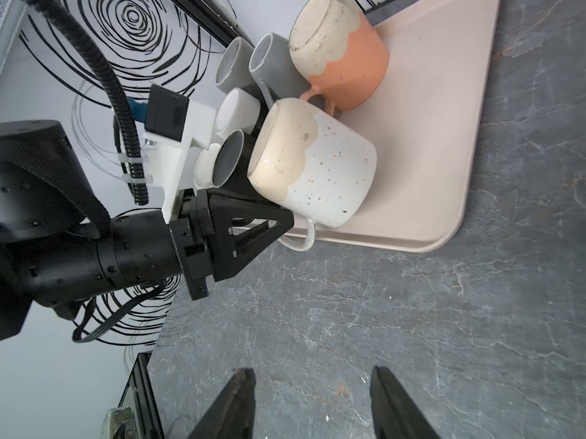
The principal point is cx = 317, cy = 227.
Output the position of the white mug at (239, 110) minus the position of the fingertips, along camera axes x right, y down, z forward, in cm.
(-9.8, -20.3, 25.9)

